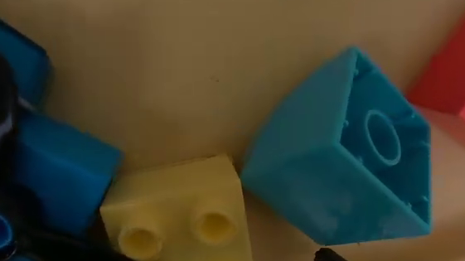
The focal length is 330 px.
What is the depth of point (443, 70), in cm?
8.3
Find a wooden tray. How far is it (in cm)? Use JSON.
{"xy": [175, 46], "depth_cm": 7.9}
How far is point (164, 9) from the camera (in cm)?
7.6
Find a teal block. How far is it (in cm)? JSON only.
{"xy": [339, 158], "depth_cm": 6.1}
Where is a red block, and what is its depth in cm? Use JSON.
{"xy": [442, 89], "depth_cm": 8.1}
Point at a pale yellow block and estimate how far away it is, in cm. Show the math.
Location: (175, 218)
Endpoints: (127, 254), (247, 231)
Span in the image = sqrt((247 - 127)^2 + (254 - 231)^2) = 122 px
Physical span ≈ 2.7 cm
Distance = focal length * physical span / span in the image = 330 * 2.7 / 122 = 7.3 cm
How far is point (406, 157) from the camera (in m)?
0.078
